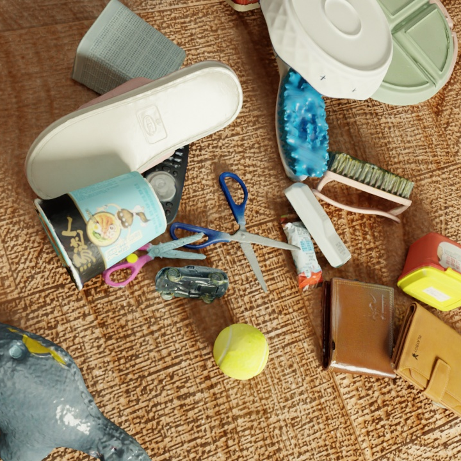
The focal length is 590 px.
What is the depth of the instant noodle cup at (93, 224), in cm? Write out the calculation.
Endpoints: (51, 245), (152, 187)
True span ~ 12.9 cm
Apparent span = sqrt((152 - 51)**2 + (245 - 187)**2) = 116 px
Depth = focal length * true span / apparent span = 590 * 12.9 / 116 = 65.6 cm
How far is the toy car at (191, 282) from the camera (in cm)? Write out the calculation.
Endpoints: (155, 280), (228, 286)
True span ~ 8.9 cm
Apparent span = sqrt((228 - 155)**2 + (286 - 280)**2) = 73 px
Depth = focal length * true span / apparent span = 590 * 8.9 / 73 = 71.9 cm
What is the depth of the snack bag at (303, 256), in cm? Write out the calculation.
Endpoints: (291, 215), (311, 286)
True span ~ 9.8 cm
Apparent span = sqrt((311 - 291)**2 + (286 - 215)**2) = 74 px
Depth = focal length * true span / apparent span = 590 * 9.8 / 74 = 78.1 cm
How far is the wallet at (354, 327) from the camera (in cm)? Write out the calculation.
Endpoints: (359, 281), (359, 374)
True span ~ 12.2 cm
Apparent span = 374 - 281 = 93 px
Depth = focal length * true span / apparent span = 590 * 12.2 / 93 = 77.4 cm
